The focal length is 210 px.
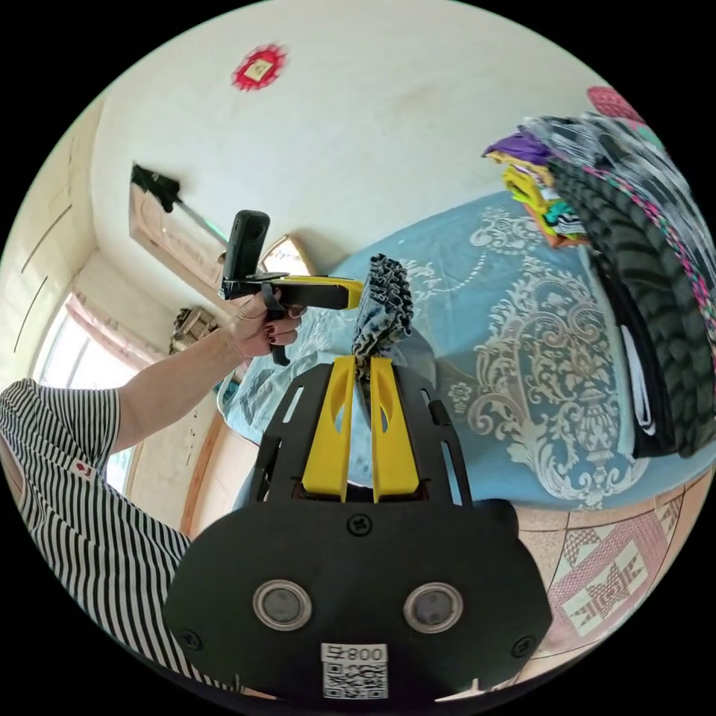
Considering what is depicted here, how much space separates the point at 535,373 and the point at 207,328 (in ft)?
10.14

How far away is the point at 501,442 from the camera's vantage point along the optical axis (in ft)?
0.96

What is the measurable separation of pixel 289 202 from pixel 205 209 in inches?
29.57

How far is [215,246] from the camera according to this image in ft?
4.39

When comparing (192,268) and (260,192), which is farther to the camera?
(192,268)

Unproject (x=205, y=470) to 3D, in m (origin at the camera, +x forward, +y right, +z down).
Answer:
(2.683, -2.631, 1.791)

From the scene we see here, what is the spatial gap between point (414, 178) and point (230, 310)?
2.43 m

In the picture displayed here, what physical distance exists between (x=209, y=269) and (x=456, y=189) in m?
2.26

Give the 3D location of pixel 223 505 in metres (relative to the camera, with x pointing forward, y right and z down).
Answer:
(1.915, -1.716, 1.746)

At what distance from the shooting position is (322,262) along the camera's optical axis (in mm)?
1317

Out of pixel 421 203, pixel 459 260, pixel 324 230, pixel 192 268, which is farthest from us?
pixel 192 268

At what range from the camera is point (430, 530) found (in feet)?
0.14

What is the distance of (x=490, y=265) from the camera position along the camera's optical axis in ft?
1.65

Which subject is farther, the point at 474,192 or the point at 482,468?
the point at 474,192

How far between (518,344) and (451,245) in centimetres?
49.7

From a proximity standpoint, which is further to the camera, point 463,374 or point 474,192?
point 474,192

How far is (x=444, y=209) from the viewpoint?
824 mm

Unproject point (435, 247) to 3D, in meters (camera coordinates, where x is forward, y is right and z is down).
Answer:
(0.712, 0.288, -0.453)

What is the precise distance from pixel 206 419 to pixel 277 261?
10.212 ft

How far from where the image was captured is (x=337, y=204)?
940 millimetres

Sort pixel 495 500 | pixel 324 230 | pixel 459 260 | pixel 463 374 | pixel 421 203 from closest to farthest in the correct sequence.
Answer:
pixel 495 500, pixel 463 374, pixel 459 260, pixel 421 203, pixel 324 230

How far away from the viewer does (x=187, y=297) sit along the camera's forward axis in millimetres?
2137

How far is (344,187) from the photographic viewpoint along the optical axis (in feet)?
2.78
